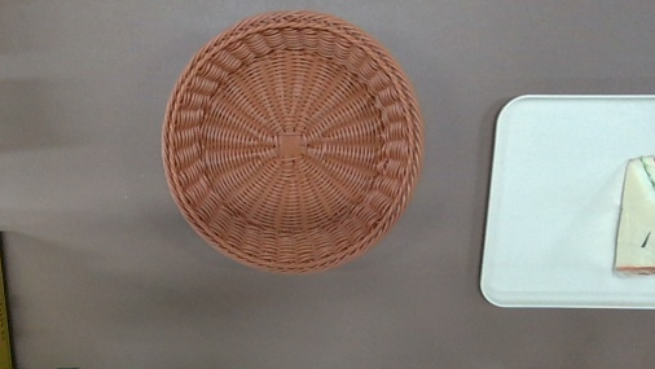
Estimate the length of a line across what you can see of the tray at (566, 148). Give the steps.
Real span ≈ 26.8 cm
Edge pixels: (581, 96), (581, 307)
Span in the image = 307 − 96 = 211 px
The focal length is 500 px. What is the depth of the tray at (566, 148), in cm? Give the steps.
Distance = focal length × real span ÷ span in the image = 500 × 26.8 ÷ 211 = 63.5 cm
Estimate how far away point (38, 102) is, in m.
0.621
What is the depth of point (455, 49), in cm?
58.3
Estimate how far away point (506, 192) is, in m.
0.616
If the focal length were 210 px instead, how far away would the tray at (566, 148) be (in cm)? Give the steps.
Distance = focal length × real span ÷ span in the image = 210 × 26.8 ÷ 211 = 26.7 cm
